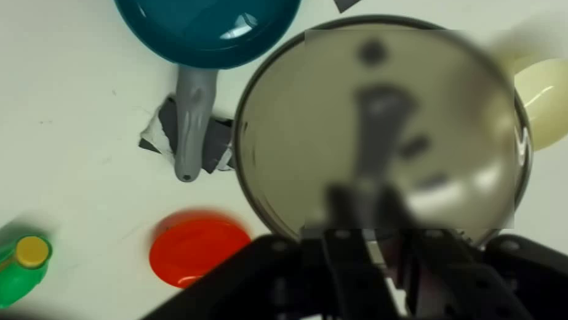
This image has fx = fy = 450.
Measure the straight-line distance from pixel (162, 279) to pixel (440, 270). (Unit: inches) Answer: 14.9 inches
I'm checking: pixel (93, 185) further than 20 inches from the camera? Answer yes or no. Answer: no
Say which is more distant from the camera: pixel (162, 279) or pixel (160, 99). Answer: pixel (162, 279)
If you stretched a string from pixel (82, 24) straight to pixel (486, 277), how long would it be, in inches? Answer: 11.2 inches
What's the depth to pixel (21, 139), in inches? Answer: 13.3 inches
